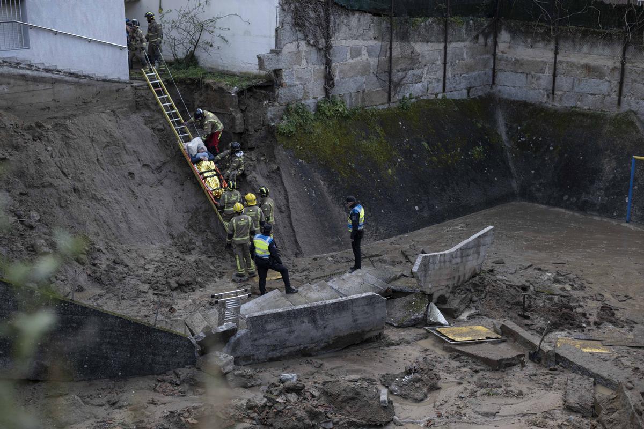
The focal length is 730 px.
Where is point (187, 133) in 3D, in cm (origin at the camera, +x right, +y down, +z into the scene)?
(-298, -180, 1611)

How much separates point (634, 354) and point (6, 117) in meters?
12.0

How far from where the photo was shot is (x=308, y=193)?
1608 centimetres

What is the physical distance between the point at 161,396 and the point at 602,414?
581 centimetres

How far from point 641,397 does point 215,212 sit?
8.85m

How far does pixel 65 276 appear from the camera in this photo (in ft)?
41.5

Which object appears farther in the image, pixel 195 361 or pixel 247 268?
pixel 247 268

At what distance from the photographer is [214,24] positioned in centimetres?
1795

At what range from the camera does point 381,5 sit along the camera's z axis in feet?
60.3

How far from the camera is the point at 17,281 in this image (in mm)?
9250

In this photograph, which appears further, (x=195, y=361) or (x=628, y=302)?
(x=628, y=302)

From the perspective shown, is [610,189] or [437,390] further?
[610,189]

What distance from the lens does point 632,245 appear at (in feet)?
53.5

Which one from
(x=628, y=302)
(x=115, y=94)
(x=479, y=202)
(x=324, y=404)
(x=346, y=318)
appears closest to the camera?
(x=324, y=404)

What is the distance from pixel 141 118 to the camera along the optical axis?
16.1m

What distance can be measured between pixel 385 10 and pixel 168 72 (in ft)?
18.6

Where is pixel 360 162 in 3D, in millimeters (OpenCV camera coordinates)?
(911, -1230, 17281)

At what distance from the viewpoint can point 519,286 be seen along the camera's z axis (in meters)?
13.8

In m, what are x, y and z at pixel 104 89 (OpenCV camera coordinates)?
(-4.76, -2.74, 15.95)

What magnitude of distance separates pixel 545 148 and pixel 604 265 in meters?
5.63

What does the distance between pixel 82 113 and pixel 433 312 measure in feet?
28.0

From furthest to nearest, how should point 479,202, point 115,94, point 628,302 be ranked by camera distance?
point 479,202
point 115,94
point 628,302

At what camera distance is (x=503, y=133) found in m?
20.9
